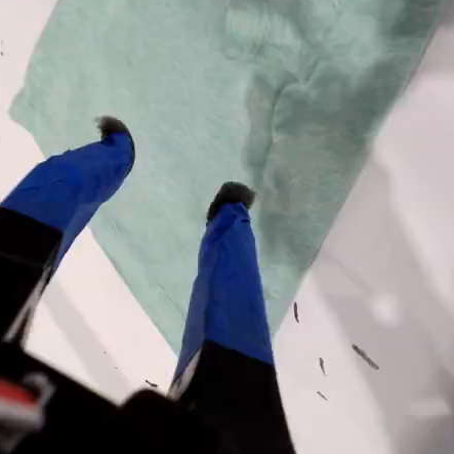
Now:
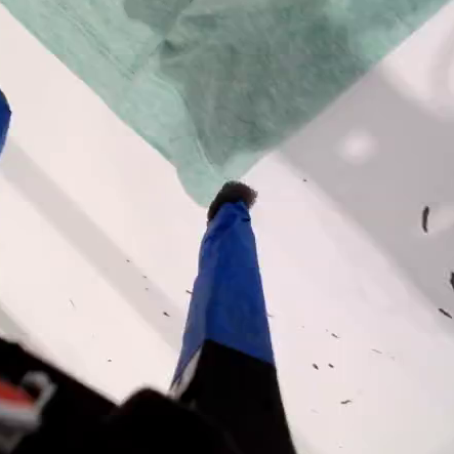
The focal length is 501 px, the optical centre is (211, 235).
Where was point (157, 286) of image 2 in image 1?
[124, 375]
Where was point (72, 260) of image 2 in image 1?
[63, 352]
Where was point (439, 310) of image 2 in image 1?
[315, 391]
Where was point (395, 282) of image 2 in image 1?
[285, 366]
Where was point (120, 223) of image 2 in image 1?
[104, 319]
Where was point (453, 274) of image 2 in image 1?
[320, 359]
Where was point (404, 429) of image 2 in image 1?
out of view
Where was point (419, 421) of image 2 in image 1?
out of view
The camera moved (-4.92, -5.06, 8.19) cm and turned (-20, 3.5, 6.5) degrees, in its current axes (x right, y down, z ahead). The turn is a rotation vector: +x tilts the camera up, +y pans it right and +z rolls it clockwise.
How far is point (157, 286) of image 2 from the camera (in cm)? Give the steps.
Same point in image 1: (124, 375)
Lens distortion: small
Without the rotation = (124, 375) rotated by (20, -3.5, -6.5) degrees = (102, 208)
Shift in y = 208 - 286 = -78 px
Pixels from centre = 208 - 235 = -27 px
Depth = (focal length * move down - pixels from centre * move ahead) / shift = (501 * (-5.06) - (-27) * 8.19) / (-78) = (-2535.06 - (-221.13)) / (-78) = -2313.93 / (-78) = 29.7 cm
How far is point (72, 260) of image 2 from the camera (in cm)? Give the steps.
Same point in image 1: (63, 352)
Lens distortion: small
Without the rotation = (63, 352) rotated by (20, -3.5, -6.5) degrees = (37, 193)
Shift in y = 193 - 260 = -67 px
Pixels from centre = 193 - 235 = -42 px
Depth = (focal length * move down - pixels from centre * move ahead) / shift = (501 * (-5.06) - (-42) * 8.19) / (-67) = (-2535.06 - (-343.98)) / (-67) = -2191.08 / (-67) = 32.7 cm
